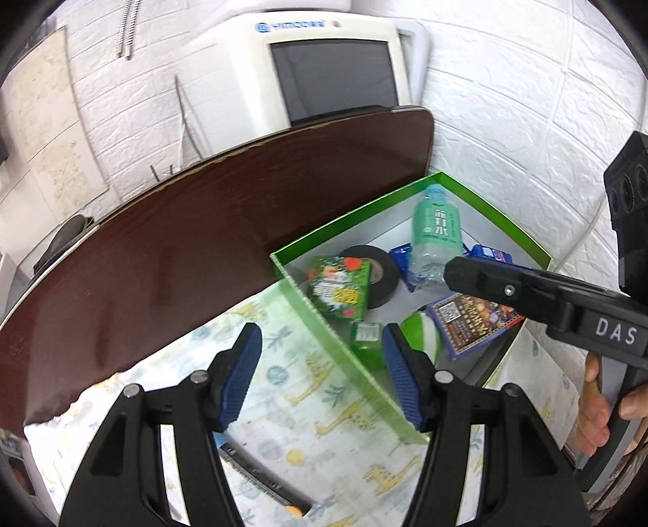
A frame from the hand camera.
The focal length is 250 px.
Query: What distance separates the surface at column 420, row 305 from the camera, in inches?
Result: 10.4 inches
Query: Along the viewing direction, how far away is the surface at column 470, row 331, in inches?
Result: 7.3 inches
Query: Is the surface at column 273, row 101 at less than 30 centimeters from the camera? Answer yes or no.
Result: Yes
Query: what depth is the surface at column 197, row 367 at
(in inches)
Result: 8.6 inches
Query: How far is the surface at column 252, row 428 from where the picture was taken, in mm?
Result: 186 millimeters
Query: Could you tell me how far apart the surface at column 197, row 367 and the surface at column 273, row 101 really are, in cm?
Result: 26.8 centimeters
